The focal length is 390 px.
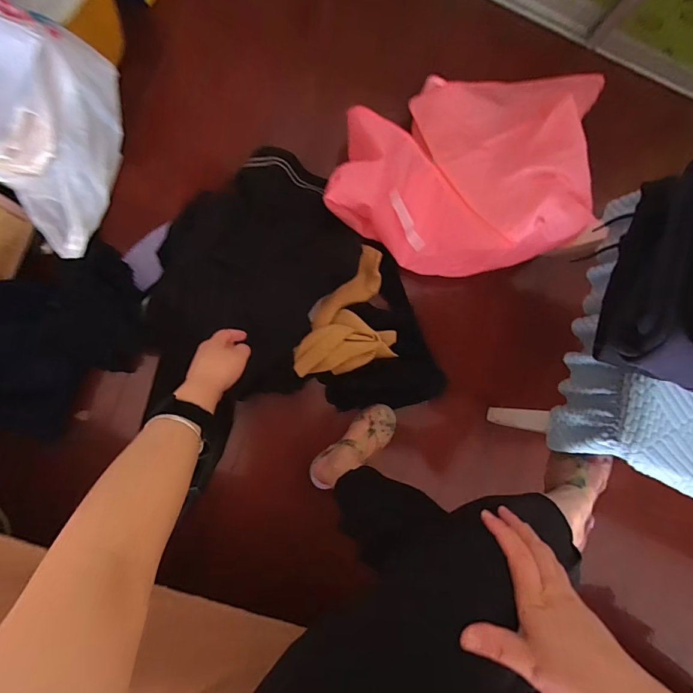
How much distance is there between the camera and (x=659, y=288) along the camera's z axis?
0.436m

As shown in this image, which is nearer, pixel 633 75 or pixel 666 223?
pixel 666 223

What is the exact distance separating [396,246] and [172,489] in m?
0.698

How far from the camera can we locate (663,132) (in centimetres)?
92.8

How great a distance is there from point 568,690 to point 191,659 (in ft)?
1.326

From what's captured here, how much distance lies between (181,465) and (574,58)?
1.325m

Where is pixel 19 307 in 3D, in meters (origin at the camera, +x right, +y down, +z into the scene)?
(-0.634, -0.076, 0.761)

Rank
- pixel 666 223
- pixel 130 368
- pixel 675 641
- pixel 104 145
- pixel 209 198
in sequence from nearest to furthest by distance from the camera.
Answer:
1. pixel 666 223
2. pixel 104 145
3. pixel 209 198
4. pixel 130 368
5. pixel 675 641

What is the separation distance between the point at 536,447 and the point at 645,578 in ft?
4.855

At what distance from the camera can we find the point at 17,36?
1.787 ft

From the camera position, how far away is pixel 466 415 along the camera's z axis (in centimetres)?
102.0

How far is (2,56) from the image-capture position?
545mm

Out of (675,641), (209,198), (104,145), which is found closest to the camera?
(104,145)

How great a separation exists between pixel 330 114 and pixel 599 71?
72.0cm

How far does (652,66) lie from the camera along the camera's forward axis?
922 mm

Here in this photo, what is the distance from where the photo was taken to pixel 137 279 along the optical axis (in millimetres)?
859

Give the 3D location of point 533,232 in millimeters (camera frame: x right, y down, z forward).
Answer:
(365, -222, 768)

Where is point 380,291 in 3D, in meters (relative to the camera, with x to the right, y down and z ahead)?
(0.079, -0.130, 0.920)

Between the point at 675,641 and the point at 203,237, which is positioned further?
the point at 675,641

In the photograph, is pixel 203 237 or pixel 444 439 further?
pixel 444 439

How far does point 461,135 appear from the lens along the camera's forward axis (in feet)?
2.865

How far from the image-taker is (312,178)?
2.789 feet

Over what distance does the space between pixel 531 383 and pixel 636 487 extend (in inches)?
49.92
